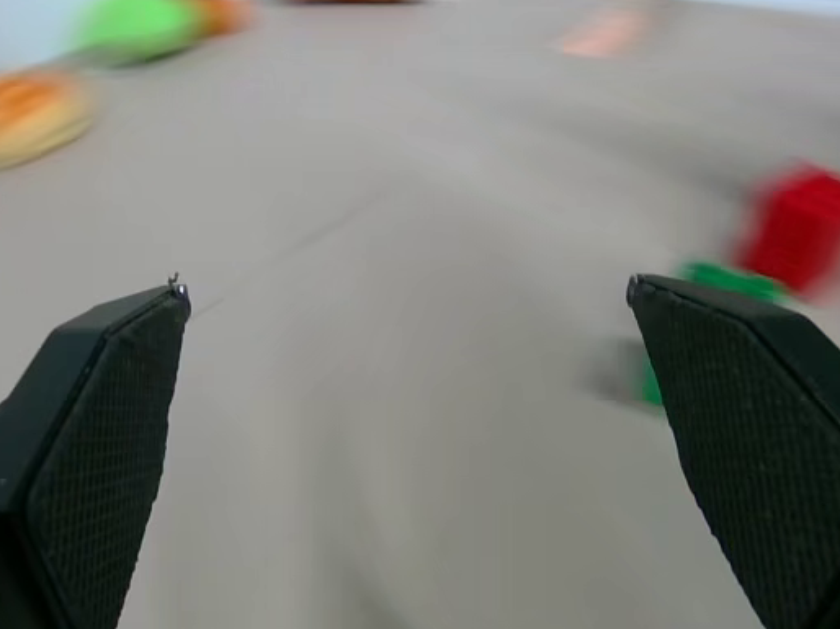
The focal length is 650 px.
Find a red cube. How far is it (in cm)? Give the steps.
Position in the image: (814, 211)
Edges: (784, 281), (828, 172)
Span in the image = sqrt((828 - 784)^2 + (281 - 172)^2) = 118 px
True span: about 4.4 cm
Depth = focal length * true span / span in the image = 650 * 4.4 / 118 = 24.2 cm
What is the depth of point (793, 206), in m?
0.23
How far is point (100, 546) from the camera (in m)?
0.07
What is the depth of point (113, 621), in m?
0.07
